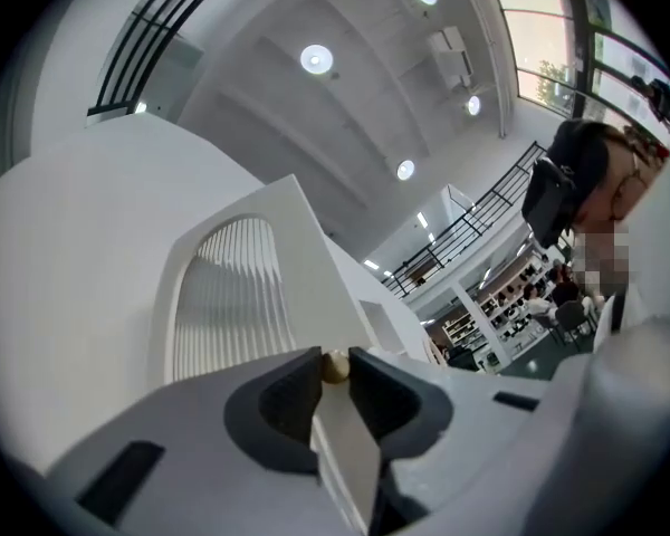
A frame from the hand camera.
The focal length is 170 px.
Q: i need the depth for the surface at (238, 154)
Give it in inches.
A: 126.9 inches
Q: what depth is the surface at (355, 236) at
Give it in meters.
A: 6.034 meters
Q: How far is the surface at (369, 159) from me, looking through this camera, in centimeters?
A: 409.0 centimeters
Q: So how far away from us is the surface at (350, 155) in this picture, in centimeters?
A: 396.8 centimeters
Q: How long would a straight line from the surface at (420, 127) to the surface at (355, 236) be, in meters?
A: 4.008 meters
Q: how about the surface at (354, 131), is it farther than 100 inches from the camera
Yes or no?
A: yes
